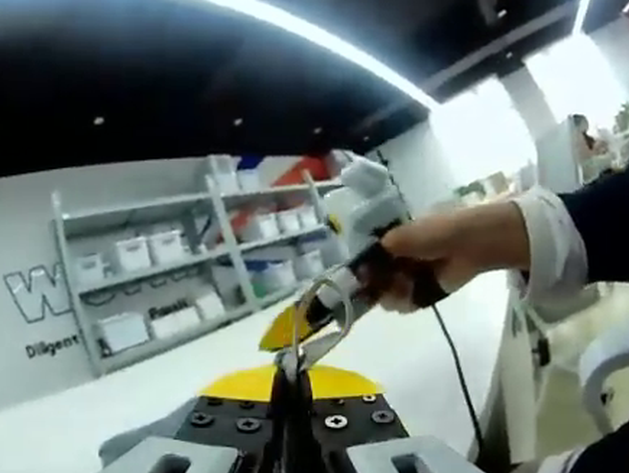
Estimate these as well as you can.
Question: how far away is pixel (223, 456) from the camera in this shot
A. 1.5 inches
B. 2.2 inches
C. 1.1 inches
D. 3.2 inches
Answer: B.

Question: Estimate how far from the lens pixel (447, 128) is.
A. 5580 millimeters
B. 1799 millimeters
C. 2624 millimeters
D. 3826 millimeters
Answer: A.

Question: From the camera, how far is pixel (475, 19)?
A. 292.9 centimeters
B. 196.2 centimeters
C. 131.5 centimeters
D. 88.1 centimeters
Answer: A.

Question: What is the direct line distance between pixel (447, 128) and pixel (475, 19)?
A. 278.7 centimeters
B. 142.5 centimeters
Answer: A.

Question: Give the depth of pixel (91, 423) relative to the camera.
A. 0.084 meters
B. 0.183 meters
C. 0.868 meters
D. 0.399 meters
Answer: D.

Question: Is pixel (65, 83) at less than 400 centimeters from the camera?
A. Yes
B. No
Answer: A.

